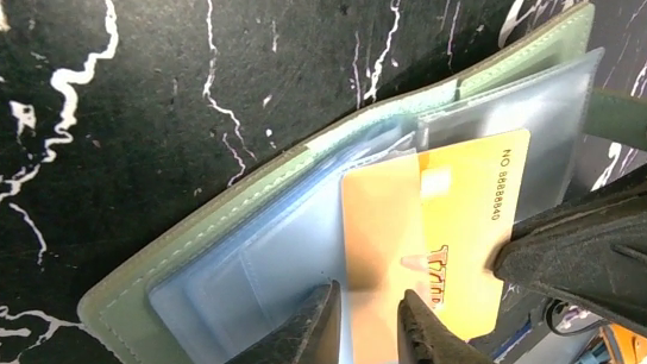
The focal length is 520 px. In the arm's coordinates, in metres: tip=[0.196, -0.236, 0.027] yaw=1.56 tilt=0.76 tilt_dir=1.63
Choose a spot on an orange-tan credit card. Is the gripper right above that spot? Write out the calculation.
Orange-tan credit card: at (448, 226)
Spot straight below the gripper: (364, 292)
Error right in the picture ~ 0.027 m
Error up in the picture ~ 0.014 m
Picture right, in the arm's axes = (cos(yaw), sin(yaw)) = (cos(1.56), sin(1.56)) = (0.011, 1.000)
Picture up, in the arm's axes = (-sin(yaw), cos(yaw)) = (-1.000, 0.011)
Move = error right * picture right + error up * picture up = 0.027 * (0.011, 1.000) + 0.014 * (-1.000, 0.011) = (-0.014, 0.027) m
Goal = tip + move = (0.196, -0.236) + (-0.014, 0.027) = (0.182, -0.209) m
Length of the move = sqrt((-0.014)**2 + 0.027**2) = 0.030 m
Lined up (within 0.02 m)? 0.030 >= 0.02, so no
